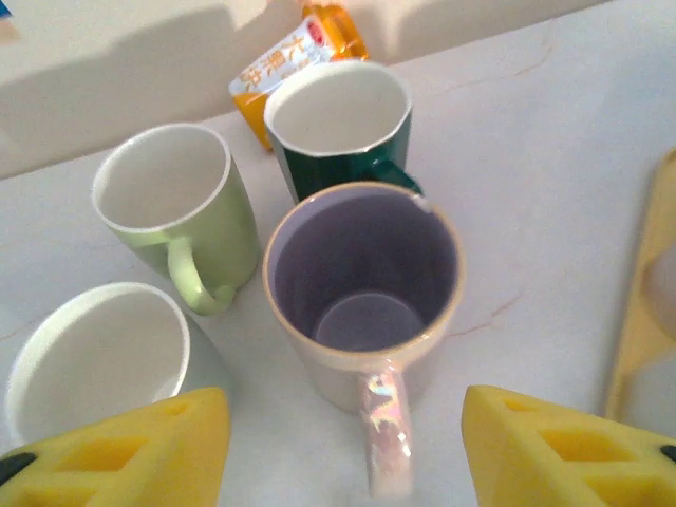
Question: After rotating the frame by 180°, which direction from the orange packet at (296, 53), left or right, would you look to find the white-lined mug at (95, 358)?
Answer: Right

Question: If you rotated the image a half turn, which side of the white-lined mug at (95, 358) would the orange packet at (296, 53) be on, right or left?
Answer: Left

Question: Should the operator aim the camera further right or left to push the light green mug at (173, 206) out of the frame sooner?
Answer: Right

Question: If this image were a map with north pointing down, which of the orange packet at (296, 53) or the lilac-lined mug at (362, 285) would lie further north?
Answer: The lilac-lined mug

